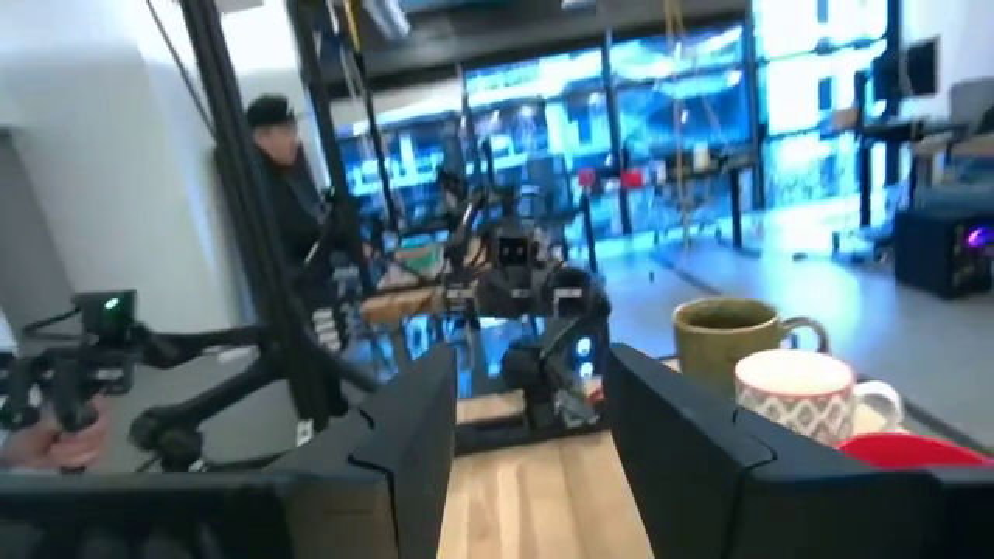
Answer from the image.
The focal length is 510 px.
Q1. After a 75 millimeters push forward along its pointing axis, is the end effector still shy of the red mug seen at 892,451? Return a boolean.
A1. True

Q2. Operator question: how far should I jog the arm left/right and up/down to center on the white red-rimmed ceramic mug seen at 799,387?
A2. 214 millimeters to the right; 150 millimeters down.

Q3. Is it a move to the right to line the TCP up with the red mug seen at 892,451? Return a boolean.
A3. True

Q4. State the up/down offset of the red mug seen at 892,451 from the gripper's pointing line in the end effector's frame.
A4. 159 millimeters down.

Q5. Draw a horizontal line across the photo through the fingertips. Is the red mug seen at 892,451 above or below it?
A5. Below.

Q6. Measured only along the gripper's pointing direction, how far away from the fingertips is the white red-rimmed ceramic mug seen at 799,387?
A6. 226 millimeters.

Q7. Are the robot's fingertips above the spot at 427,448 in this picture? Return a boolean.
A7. True.

